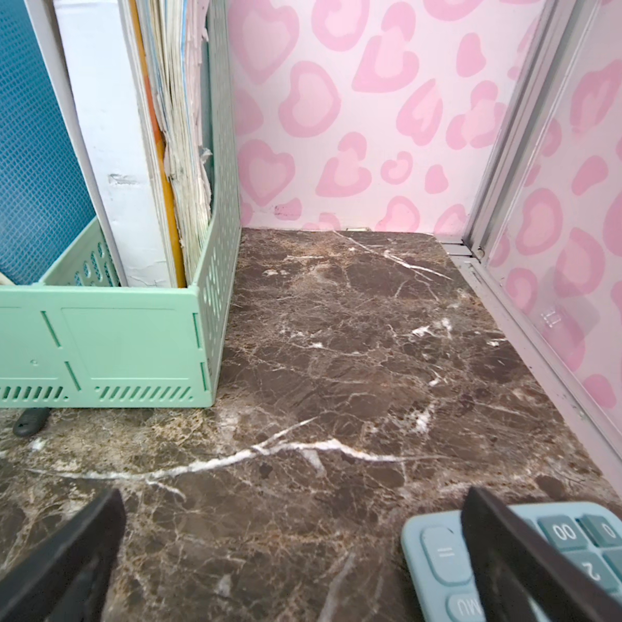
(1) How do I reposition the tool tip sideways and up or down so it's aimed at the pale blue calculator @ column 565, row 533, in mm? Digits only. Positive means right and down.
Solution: (137, 83)
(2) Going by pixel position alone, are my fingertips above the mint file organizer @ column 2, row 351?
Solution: no
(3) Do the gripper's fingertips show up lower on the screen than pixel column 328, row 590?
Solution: no
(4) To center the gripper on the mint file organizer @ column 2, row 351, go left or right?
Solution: left
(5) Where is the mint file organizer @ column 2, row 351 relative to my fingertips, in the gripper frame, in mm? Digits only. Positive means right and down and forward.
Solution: (-174, 24, 112)
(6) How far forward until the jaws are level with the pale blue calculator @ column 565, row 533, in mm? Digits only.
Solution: 49
